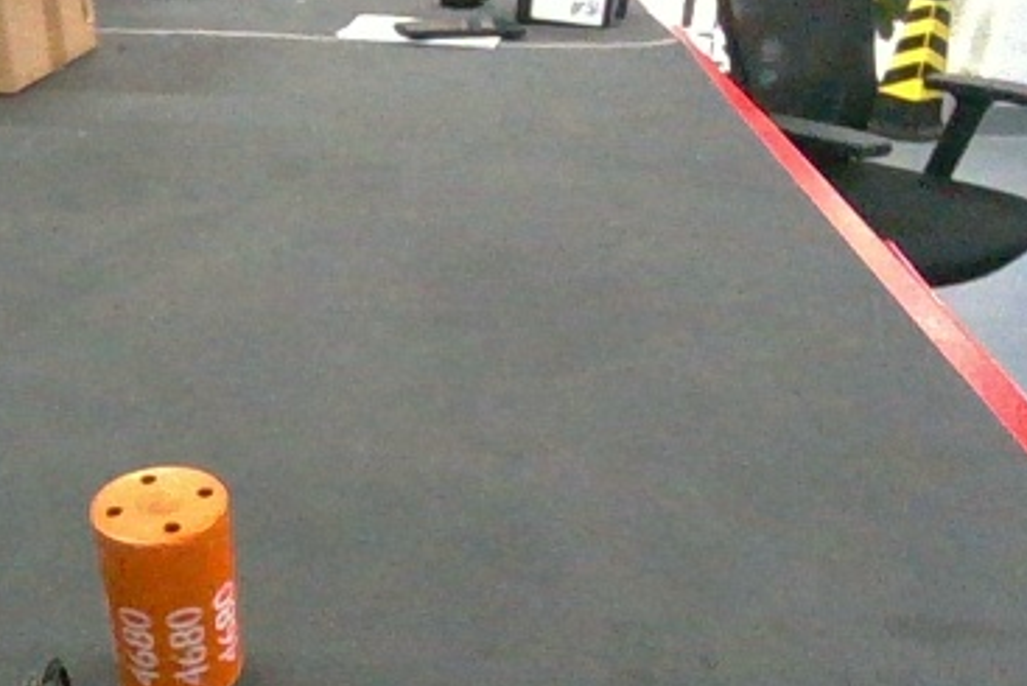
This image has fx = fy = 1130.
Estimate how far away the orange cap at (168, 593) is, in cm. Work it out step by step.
Physical size ~ 4.3 cm
Edges: (106, 604), (236, 582)
Apparent size = sqrt((236 - 106)**2 + (604 - 582)**2) = 132 px
Distance = focal length * physical size / apparent size = 1130 * 4.3 / 132 = 36.8 cm
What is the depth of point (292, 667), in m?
0.42
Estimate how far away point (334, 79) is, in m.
1.25
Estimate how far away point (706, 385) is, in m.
0.64
